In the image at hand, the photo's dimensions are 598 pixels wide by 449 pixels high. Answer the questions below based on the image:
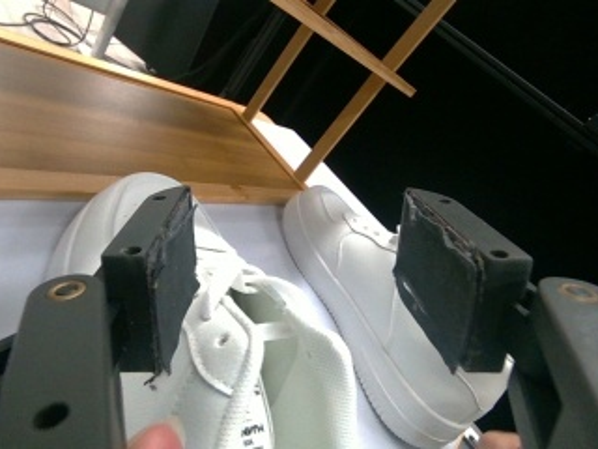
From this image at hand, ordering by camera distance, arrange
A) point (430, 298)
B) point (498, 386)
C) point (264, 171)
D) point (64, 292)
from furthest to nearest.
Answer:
point (264, 171), point (498, 386), point (430, 298), point (64, 292)

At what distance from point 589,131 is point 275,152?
97.3 cm

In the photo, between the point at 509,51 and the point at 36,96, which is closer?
the point at 36,96

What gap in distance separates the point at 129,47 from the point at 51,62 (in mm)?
1901

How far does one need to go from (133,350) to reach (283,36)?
1.745 metres

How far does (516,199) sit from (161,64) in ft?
5.429

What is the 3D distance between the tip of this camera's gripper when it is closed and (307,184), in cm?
49.5

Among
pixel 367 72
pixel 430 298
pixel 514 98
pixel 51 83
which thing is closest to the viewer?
pixel 430 298

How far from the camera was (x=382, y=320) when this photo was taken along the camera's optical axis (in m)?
0.333

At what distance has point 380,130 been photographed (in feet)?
4.601

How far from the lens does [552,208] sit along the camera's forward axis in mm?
1173

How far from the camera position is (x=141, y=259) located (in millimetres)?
74

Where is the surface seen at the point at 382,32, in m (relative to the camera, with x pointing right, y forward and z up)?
(0.286, 1.428, 0.667)

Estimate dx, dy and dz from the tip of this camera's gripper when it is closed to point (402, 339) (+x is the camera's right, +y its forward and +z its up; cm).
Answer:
(8.2, 21.3, -9.4)

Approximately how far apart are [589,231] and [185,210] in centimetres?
131.1

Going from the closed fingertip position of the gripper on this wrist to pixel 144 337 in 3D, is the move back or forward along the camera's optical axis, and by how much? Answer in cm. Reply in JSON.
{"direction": "back", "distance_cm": 2.9}

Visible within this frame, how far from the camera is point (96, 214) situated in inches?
8.88

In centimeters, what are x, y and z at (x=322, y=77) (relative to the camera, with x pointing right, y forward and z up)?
(8.9, 162.0, 58.3)

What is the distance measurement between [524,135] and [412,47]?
34.34 inches

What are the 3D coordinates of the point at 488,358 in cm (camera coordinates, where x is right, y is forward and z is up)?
(4.0, 8.8, -2.8)

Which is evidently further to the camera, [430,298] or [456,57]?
[456,57]

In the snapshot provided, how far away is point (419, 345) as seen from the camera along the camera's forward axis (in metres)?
0.315

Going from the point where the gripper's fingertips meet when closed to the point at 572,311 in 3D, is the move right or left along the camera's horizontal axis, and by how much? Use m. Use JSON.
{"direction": "right", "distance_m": 0.047}

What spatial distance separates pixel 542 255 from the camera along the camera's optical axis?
46.77 inches

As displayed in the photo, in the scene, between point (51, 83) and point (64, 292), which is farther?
point (51, 83)

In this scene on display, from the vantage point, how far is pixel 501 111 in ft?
4.000

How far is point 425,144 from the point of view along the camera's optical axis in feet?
4.367
